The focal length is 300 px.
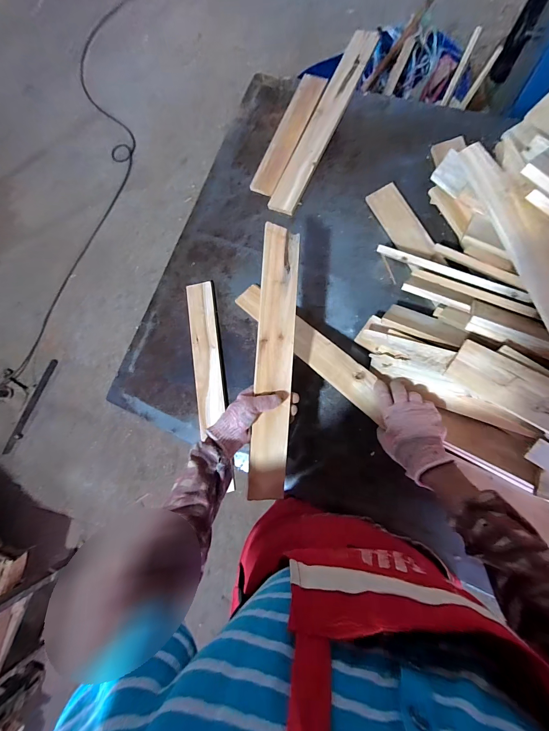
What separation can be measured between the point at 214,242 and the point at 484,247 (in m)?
0.598

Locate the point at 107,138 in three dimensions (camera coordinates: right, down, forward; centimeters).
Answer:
(-87.4, -118.6, 158.4)

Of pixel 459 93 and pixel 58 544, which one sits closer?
pixel 459 93

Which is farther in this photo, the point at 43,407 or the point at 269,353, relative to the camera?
the point at 43,407

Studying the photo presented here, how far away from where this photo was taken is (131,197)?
154.1 cm

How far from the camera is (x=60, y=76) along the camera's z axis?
5.340 ft

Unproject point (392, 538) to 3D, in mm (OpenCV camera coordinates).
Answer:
(201, 295, 515)

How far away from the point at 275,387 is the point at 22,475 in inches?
65.57

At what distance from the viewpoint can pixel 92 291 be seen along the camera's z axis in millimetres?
1556

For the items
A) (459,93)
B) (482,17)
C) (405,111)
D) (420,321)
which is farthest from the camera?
(482,17)

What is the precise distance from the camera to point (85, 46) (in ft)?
5.495

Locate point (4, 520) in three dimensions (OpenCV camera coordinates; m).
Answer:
(-1.179, 0.676, 1.320)

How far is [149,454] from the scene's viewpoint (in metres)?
1.481

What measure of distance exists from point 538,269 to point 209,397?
652mm

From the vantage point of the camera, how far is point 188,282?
795 mm

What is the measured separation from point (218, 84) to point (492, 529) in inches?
79.57

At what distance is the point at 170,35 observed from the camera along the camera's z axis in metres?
1.611

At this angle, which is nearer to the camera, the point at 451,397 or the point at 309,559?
the point at 309,559

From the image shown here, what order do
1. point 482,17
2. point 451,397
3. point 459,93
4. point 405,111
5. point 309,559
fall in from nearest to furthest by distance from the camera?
point 309,559
point 451,397
point 405,111
point 459,93
point 482,17

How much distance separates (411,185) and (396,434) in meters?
0.598

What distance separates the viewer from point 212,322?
0.762 metres

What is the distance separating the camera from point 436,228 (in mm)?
697

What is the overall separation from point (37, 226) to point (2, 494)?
136.7 centimetres
